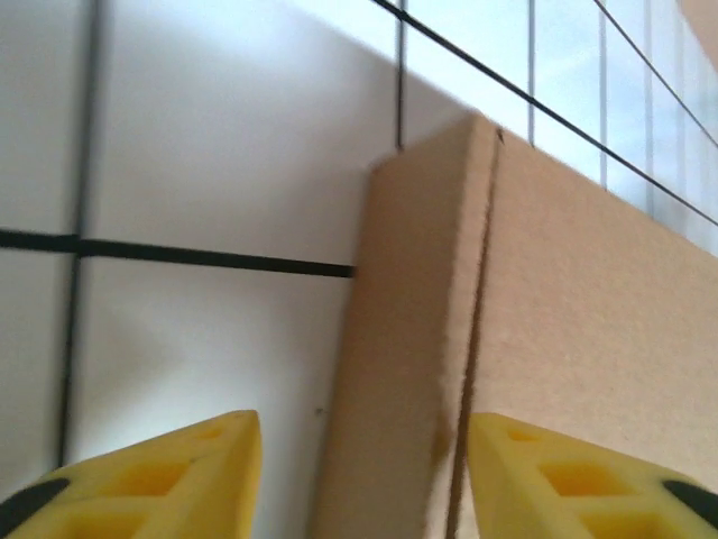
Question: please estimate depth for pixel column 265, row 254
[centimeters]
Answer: 12.7 cm

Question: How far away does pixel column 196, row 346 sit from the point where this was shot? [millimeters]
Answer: 113 mm

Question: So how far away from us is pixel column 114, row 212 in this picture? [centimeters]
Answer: 10.2 cm

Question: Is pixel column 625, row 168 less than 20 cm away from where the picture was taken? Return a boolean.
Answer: false

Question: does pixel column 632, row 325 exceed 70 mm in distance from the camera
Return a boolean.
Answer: true

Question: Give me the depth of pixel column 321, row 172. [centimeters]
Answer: 14.1 cm

